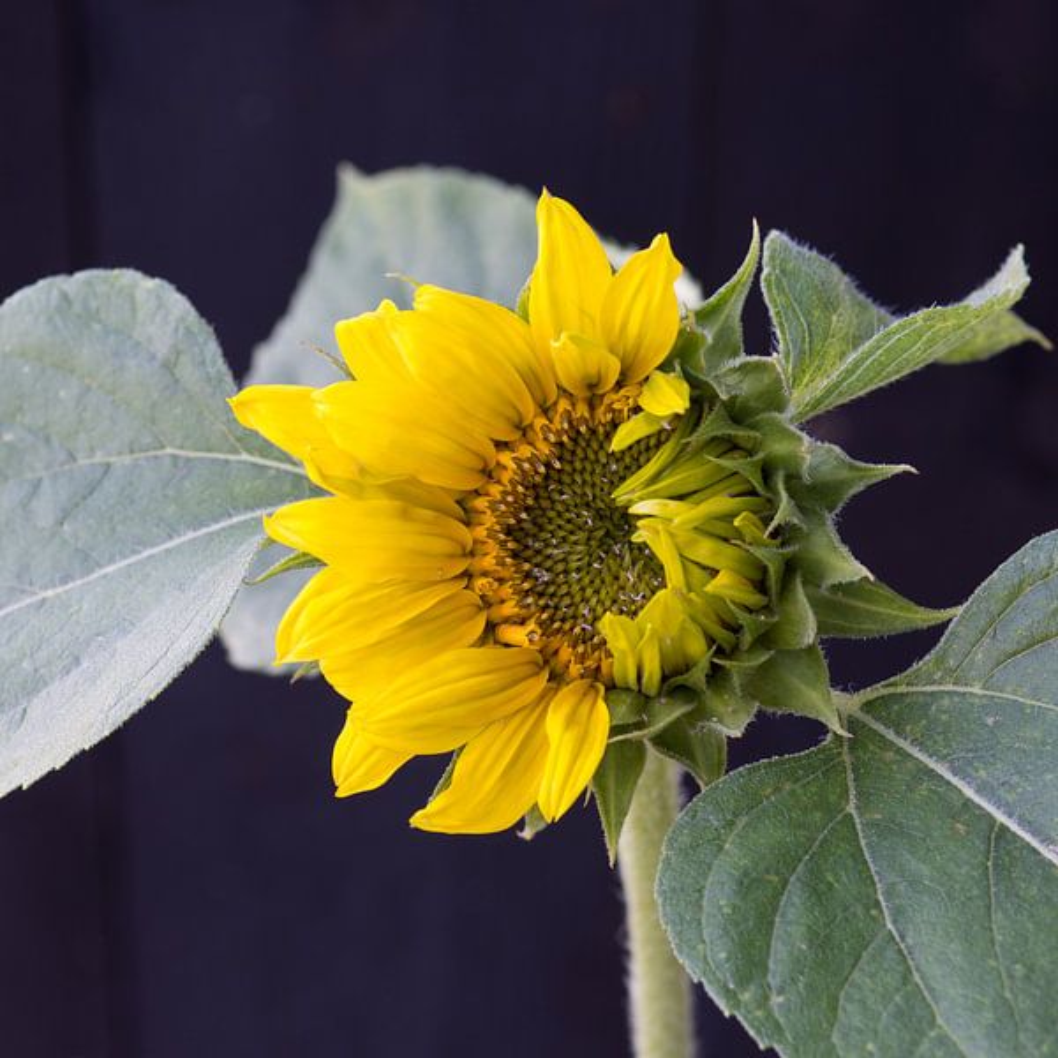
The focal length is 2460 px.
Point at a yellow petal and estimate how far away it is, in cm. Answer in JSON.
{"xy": [374, 538], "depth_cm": 38.0}
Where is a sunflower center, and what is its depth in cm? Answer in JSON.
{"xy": [565, 535], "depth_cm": 40.2}
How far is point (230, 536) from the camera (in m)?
0.43
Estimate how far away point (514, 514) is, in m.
0.40
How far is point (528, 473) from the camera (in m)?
0.40
